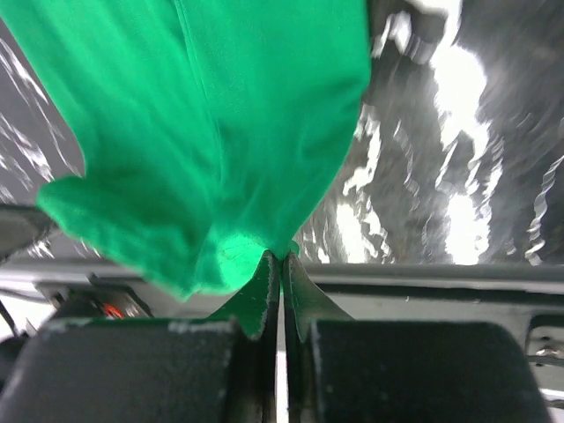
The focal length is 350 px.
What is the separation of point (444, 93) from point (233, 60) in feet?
0.355

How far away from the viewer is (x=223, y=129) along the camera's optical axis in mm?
202

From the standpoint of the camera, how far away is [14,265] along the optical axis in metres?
0.496

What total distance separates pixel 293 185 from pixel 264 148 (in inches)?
1.06

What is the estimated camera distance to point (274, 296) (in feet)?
0.317

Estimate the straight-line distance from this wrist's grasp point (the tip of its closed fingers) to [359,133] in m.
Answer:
0.093

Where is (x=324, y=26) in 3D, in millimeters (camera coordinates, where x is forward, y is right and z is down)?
(161, 18, -89)

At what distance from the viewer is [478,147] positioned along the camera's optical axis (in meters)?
0.181

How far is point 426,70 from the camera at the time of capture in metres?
0.164

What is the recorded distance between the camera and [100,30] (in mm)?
192

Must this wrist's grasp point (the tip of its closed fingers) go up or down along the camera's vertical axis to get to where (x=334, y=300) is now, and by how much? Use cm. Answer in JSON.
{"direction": "down", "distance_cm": 5.7}

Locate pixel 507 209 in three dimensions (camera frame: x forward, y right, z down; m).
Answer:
(0.201, 0.130, -0.004)

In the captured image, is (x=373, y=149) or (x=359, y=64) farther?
(x=373, y=149)

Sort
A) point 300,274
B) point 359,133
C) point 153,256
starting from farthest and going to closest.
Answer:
point 153,256
point 359,133
point 300,274

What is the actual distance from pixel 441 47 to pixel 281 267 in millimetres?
124

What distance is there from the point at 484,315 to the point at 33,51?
1.181ft

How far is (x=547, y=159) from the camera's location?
17.5 centimetres

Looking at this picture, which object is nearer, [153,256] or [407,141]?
[407,141]

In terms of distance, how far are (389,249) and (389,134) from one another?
94 millimetres

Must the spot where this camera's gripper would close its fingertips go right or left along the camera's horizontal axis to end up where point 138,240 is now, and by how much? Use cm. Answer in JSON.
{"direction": "left", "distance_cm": 9.1}

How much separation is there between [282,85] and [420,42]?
0.069 metres

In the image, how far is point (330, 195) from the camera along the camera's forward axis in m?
0.233

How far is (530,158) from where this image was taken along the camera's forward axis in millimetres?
177

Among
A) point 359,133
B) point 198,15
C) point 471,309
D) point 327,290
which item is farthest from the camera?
point 327,290

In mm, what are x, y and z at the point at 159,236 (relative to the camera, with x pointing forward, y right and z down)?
(220, -81, 14)

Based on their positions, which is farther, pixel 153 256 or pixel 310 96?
pixel 153 256

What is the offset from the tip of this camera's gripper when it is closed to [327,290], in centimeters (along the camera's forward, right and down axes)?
(15.8, 3.9, 4.7)
